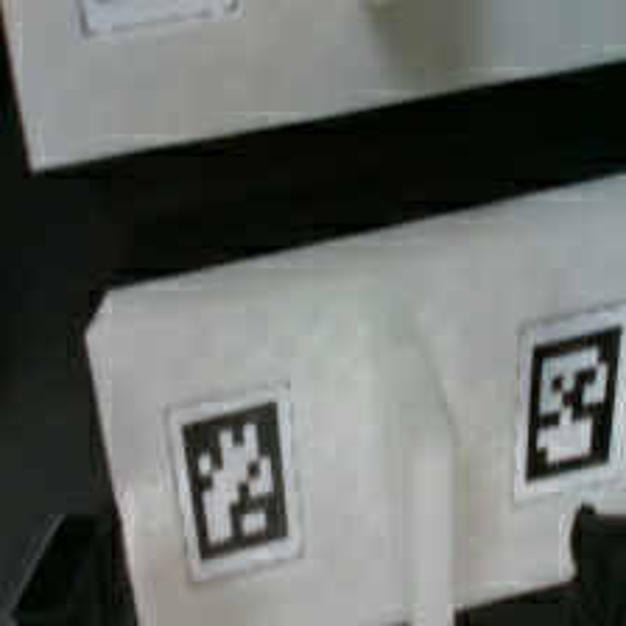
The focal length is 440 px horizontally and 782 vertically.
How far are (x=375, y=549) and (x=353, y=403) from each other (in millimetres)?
22

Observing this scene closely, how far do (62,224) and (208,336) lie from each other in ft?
0.11

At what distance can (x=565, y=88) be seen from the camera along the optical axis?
96mm

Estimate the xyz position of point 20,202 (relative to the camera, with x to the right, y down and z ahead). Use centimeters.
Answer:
(-6.1, -1.2, 9.1)

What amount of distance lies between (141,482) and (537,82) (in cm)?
9.7

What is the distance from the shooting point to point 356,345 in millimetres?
91

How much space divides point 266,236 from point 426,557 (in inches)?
1.94

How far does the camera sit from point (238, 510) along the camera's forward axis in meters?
0.10

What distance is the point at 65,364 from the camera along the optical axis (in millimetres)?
99

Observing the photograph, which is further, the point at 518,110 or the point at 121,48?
the point at 518,110

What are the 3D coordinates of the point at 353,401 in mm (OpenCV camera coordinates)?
(8, 11, 94)

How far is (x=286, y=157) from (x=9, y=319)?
0.06 metres

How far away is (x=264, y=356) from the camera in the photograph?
0.09m

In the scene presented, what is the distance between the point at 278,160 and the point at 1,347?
65mm

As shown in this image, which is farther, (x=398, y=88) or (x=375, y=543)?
(x=375, y=543)

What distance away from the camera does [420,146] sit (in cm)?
9.6

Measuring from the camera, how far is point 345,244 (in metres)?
0.10

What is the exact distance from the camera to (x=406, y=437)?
81mm

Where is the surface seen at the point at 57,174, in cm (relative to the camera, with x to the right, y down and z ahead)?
(-5.3, -1.5, 9.0)

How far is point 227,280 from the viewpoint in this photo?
0.300ft
